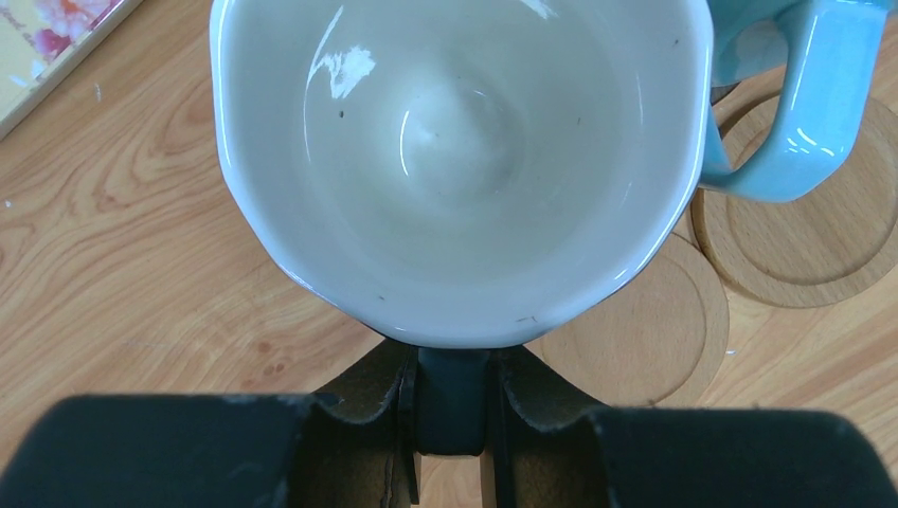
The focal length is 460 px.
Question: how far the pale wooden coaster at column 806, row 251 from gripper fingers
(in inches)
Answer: 6 inches

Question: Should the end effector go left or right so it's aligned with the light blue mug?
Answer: right

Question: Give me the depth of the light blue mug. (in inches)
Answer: 3 inches

